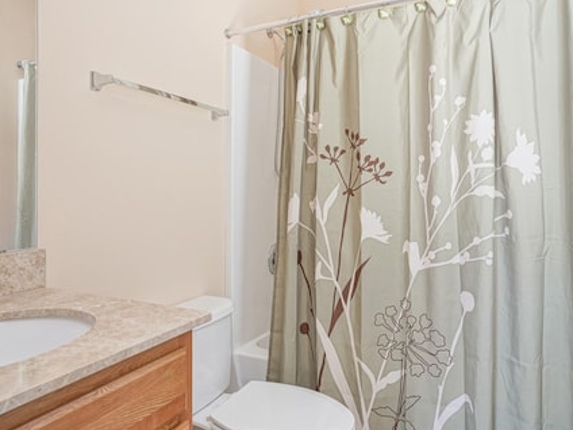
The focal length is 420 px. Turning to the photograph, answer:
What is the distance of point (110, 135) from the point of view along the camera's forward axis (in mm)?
1338

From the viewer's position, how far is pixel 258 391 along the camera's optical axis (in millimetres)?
1583

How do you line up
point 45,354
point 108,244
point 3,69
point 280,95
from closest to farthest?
1. point 45,354
2. point 3,69
3. point 108,244
4. point 280,95

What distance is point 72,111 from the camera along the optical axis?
1.21 m

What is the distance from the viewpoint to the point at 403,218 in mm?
1598

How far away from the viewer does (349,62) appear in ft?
5.54

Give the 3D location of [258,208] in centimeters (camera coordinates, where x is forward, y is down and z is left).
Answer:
(212, -3, 14)

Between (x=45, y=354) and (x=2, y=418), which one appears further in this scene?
(x=45, y=354)

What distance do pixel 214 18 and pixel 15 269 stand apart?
1.31m

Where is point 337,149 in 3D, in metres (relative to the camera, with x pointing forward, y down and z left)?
(1.68, -0.26, -0.20)

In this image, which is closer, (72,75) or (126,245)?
(72,75)

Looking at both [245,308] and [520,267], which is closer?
[520,267]

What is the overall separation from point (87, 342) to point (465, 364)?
132cm

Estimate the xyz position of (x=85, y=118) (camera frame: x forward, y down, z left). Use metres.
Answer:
(1.25, -0.29, 0.61)

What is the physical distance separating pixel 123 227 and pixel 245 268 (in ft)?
2.40

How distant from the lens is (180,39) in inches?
63.9

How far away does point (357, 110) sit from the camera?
1.67 metres

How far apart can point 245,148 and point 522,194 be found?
115cm

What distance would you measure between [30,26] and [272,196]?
1.36m

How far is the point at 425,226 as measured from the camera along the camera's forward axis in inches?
61.7

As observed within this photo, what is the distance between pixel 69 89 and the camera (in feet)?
3.92

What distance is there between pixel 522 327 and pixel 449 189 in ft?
1.71

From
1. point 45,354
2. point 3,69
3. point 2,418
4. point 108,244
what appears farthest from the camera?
point 108,244
